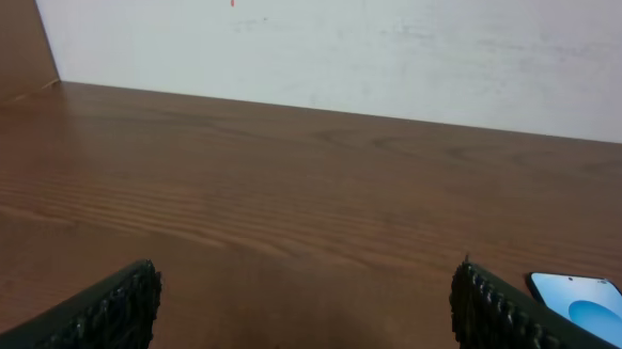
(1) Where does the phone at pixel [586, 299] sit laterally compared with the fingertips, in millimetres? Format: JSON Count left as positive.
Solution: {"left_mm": -237}
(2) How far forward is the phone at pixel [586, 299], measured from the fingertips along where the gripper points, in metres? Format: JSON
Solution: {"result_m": 0.141}
